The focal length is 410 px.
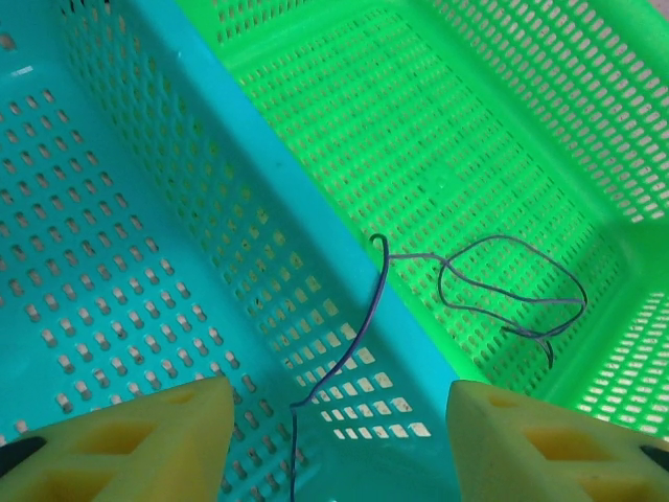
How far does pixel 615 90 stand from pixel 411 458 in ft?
0.881

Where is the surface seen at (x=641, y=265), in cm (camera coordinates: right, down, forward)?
(22.7, 1.1, 29.8)

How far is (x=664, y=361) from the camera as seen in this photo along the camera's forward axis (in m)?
0.237

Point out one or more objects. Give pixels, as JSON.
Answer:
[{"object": "purple wire", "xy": [364, 326]}]

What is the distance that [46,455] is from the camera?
0.198 feet

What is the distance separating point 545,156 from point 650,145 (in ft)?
0.214

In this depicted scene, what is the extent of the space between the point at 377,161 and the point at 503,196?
0.318 ft

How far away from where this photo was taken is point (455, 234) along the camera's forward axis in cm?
27.2

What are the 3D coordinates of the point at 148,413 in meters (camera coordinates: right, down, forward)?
(-0.033, 0.029, 0.073)

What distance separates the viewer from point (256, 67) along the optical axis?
270 mm

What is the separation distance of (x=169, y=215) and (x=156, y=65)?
0.087 meters

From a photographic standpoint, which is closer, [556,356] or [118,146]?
[118,146]

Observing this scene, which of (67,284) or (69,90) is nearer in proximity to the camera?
(67,284)

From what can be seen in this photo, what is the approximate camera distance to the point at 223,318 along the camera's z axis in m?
0.214

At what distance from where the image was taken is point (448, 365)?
5.15 inches

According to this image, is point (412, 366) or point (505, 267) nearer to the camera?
point (412, 366)

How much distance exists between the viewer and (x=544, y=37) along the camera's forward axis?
27.8cm

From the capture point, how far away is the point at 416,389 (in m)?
0.128
